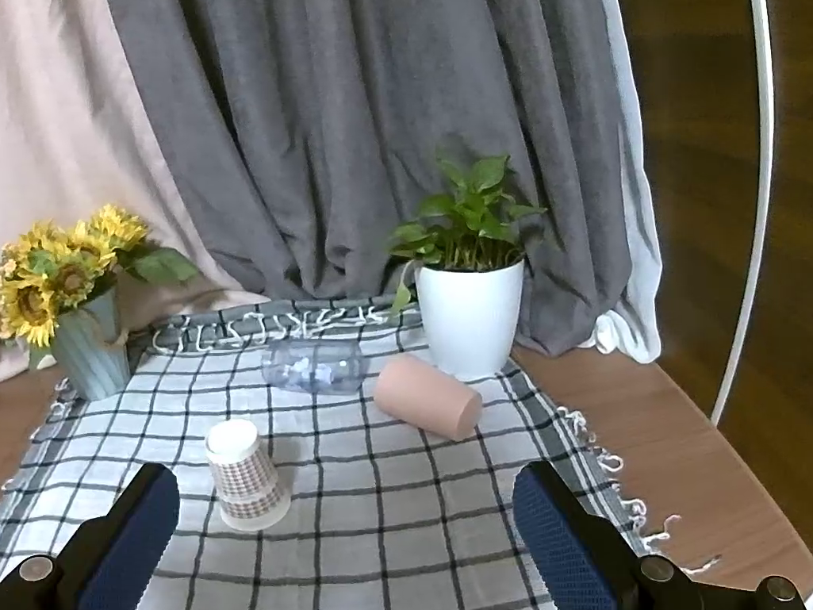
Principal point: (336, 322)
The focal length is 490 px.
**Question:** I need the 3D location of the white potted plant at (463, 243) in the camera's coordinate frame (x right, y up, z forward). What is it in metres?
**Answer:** (0.150, 0.114, 0.593)

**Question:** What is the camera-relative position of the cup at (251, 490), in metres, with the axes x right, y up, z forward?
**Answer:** (-0.086, -0.145, 0.434)

